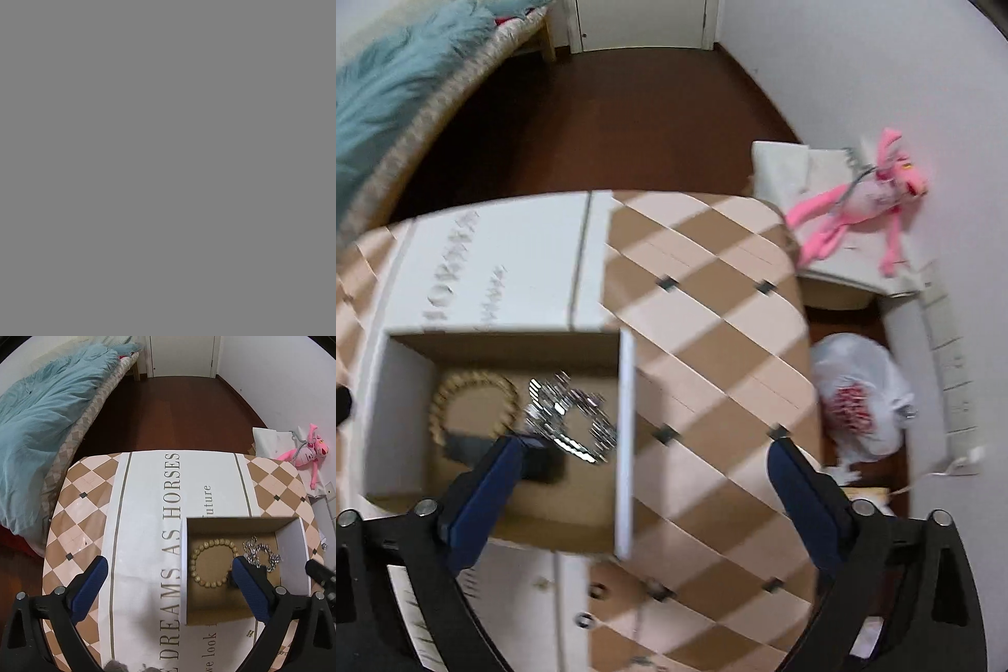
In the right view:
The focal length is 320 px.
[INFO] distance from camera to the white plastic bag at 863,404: 0.51 meters
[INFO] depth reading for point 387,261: 0.25 meters
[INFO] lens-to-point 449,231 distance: 0.27 meters
